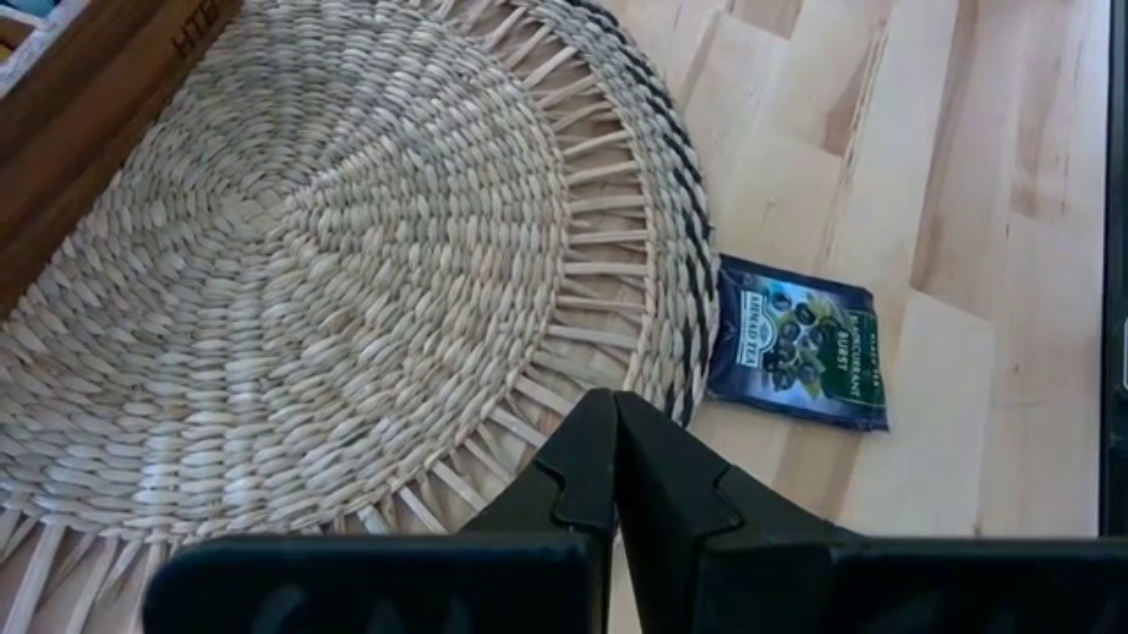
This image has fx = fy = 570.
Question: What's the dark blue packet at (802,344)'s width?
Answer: 6.9cm.

